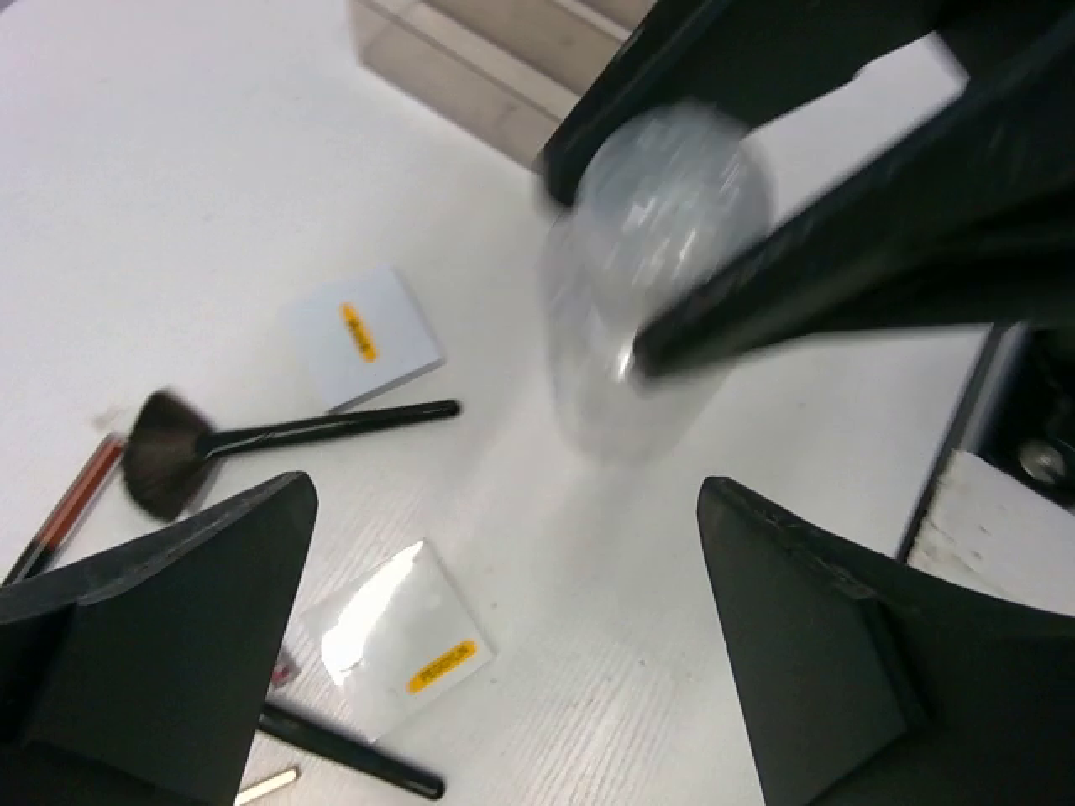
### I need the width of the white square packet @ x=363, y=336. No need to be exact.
Around 8 centimeters across.

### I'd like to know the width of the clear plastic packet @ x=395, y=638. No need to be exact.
Looks like 8 centimeters.

